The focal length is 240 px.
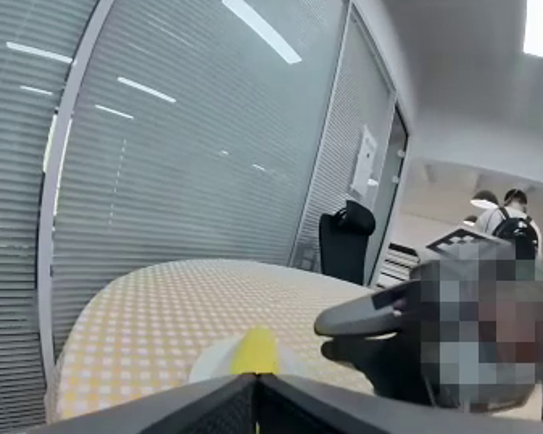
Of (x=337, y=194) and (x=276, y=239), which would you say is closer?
(x=276, y=239)

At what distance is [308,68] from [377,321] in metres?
1.230

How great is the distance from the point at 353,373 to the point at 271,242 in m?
0.875

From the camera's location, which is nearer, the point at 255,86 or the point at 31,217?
the point at 31,217

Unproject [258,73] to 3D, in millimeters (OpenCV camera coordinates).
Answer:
(-41, -556, 898)

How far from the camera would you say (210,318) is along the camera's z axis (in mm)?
356

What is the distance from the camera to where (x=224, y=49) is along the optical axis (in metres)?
0.765

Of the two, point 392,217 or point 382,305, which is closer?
point 382,305

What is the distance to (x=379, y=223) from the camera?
2703 millimetres

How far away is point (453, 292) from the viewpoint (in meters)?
0.163

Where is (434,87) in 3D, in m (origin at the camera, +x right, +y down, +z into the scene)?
(2.079, -1.699, 2.763)

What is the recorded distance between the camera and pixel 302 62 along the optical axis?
3.535 feet

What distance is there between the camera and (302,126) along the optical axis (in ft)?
3.815

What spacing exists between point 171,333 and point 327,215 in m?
1.074

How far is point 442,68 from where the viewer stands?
8.734ft

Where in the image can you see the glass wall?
[335,152]

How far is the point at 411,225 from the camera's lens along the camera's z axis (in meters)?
3.662

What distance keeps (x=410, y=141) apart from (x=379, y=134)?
1191 mm
